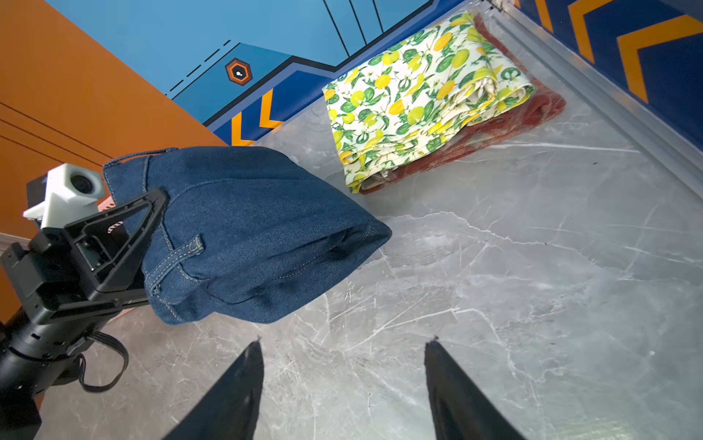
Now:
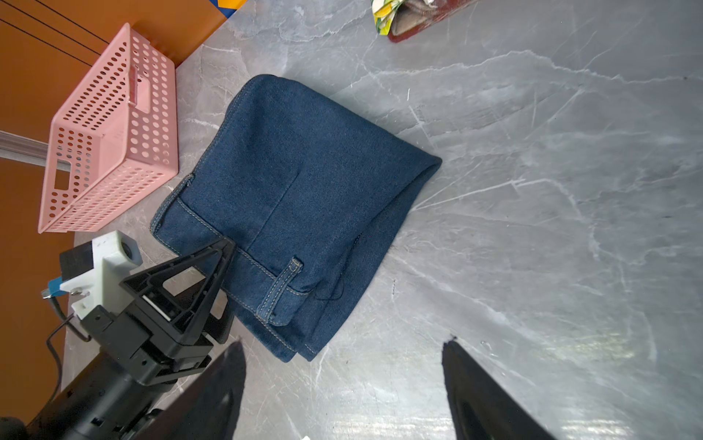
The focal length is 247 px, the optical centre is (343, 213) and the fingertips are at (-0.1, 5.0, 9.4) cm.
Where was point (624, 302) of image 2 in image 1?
[538, 414]
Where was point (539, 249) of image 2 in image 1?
[476, 367]
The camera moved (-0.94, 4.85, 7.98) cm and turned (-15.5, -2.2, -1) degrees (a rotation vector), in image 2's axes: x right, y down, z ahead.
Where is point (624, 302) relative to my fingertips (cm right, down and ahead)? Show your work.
Match in image 1: (538, 414)
Lens distortion: small
With the camera's turn undone = (538, 414) rotated by (15.5, 2.2, 1) degrees = (519, 328)
Parallax in x = 519 - 624 = -105 px
Pixels from centre = 519 - 343 = 176 px
Depth = (focal length * move right - pixels from centre * move ahead) / parallax = (247 * (-0.94) - 176 * 7.98) / (-105) = (-232.18 - 1404.48) / (-105) = -1636.66 / (-105) = 15.6 cm
Right of the camera: about 17.8 cm
Down from the camera: about 5.3 cm
Offset = (right, down, depth) - fingertips = (17.8, 5.3, 15.6) - (-0.1, 5.0, 9.4) = (17.9, 0.3, 6.2) cm
Is that point where the fingertips would close? no
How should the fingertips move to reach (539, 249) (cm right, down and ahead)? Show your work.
Match in image 1: (476, 367)
Lens distortion: small
With the camera's turn undone = (476, 367) rotated by (15.5, 2.2, 1) degrees = (470, 290)
Parallax in x = 470 - 539 = -69 px
Pixels from centre = 470 - 343 = 127 px
Depth = (focal length * move right - pixels from centre * move ahead) / parallax = (247 * (-0.94) - 127 * 7.98) / (-69) = (-232.18 - 1013.46) / (-69) = -1245.64 / (-69) = 18.1 cm
Right of the camera: about 14.5 cm
Down from the camera: about 2.5 cm
Offset = (right, down, depth) - fingertips = (14.5, 2.5, 18.1) - (-0.1, 5.0, 9.4) = (14.6, -2.5, 8.7) cm
Is that point where the fingertips would close? no
